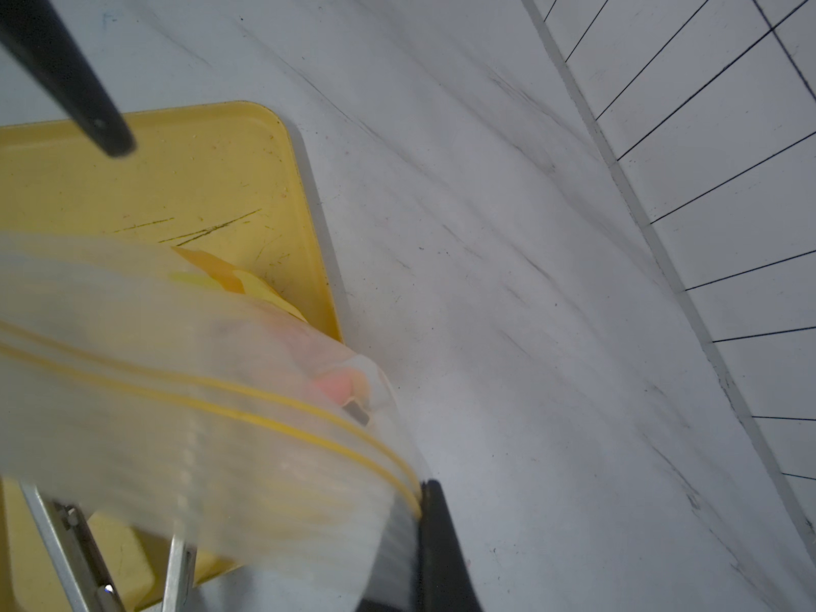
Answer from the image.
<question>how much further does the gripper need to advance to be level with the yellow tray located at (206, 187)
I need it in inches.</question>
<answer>The fingertips would draw level with the yellow tray located at (206, 187) after a forward move of 8.4 inches.</answer>
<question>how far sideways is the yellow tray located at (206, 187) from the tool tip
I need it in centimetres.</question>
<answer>The side-to-side move that centers the gripper on the yellow tray located at (206, 187) is 16.8 centimetres left.</answer>
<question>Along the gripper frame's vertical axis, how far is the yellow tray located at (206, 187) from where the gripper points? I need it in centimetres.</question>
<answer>In the end effector's frame, the vertical correction needed to align with the yellow tray located at (206, 187) is 4.6 centimetres up.</answer>
